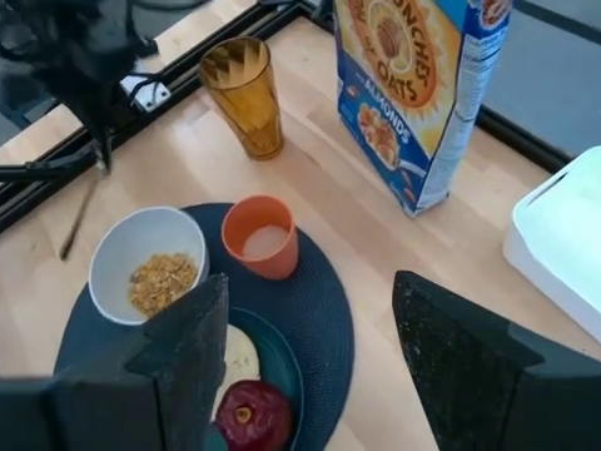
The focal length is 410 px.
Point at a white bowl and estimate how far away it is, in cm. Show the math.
Position in the image: (159, 231)
Edges: (93, 298), (197, 225)
Span in pixels = √((197 - 93)² + (298 - 225)²) = 127 px
Actual span ≈ 15.2 cm
Distance from the camera = focal length × actual span / span in pixels = 410 × 15.2 / 127 = 49.1 cm
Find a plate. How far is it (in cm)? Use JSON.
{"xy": [281, 373], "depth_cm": 45.0}
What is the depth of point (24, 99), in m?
0.372
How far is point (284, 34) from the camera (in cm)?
72.6
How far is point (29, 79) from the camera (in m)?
0.373
